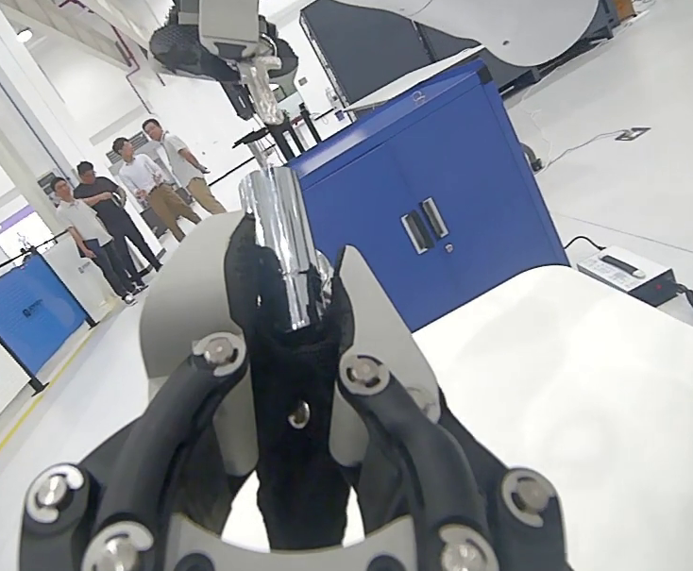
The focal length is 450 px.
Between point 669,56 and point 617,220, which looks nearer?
point 617,220

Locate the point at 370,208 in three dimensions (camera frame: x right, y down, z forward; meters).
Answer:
(0.059, -0.193, 1.135)

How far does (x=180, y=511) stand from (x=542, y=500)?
58 millimetres

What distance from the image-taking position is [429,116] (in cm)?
109.9

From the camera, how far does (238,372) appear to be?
0.088 meters

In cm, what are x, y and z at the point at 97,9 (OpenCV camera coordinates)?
(-324.5, -362.0, 531.3)

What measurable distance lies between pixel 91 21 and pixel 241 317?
7.877 m

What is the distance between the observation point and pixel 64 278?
495.3 centimetres

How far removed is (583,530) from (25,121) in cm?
561.0

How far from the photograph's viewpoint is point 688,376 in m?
0.389

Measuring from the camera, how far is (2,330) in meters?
3.763

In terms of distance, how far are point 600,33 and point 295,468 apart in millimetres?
5544

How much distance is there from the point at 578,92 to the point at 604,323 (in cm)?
370.4

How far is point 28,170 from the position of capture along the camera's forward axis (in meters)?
4.469

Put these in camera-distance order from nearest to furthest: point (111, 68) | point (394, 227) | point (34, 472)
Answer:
point (394, 227), point (34, 472), point (111, 68)

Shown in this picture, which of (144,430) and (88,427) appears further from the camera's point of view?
(88,427)

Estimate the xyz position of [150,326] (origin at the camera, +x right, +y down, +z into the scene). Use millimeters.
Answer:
(-42, 9, 93)

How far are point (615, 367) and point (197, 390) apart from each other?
1.465 feet

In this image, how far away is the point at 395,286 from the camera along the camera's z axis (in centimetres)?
122.0

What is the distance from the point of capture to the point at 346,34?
366.5cm

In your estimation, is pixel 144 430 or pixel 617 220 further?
pixel 617 220

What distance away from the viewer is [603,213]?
1967 millimetres

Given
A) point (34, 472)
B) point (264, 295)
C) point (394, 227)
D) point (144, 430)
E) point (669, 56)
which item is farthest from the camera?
point (669, 56)
